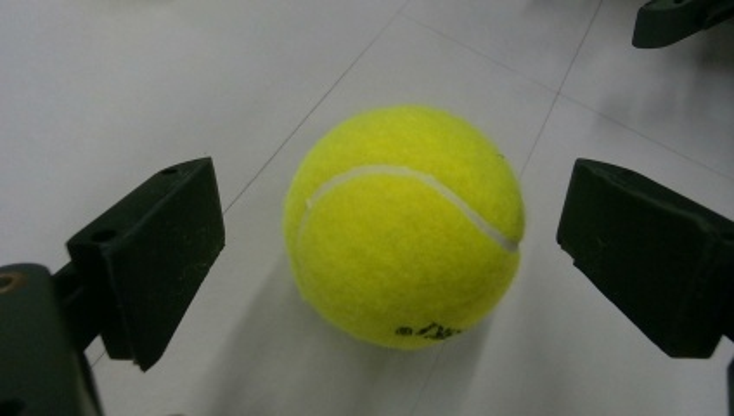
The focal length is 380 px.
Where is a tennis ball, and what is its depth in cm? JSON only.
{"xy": [404, 219], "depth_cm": 7.9}
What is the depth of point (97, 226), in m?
0.064
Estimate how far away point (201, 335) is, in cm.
12.1
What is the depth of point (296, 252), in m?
0.092
